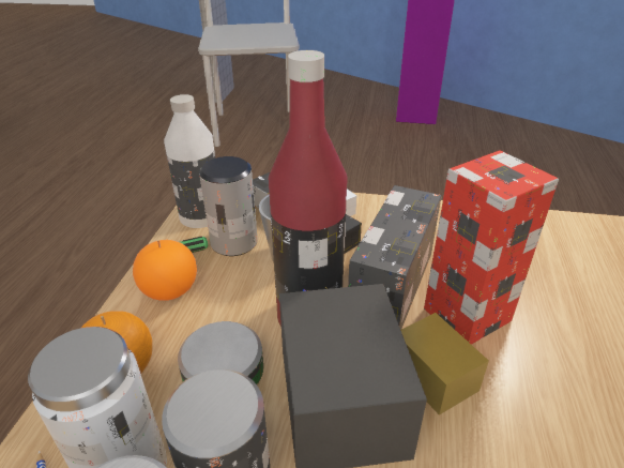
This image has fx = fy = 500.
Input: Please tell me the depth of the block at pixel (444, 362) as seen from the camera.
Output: 47.2 cm
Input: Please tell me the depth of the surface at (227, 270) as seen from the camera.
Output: 65.3 cm
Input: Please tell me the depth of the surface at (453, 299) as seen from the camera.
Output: 54.1 cm
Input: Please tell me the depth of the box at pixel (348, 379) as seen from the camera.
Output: 40.5 cm
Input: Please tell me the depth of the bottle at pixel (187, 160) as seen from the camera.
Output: 66.5 cm
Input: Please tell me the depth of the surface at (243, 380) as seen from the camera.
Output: 38.0 cm
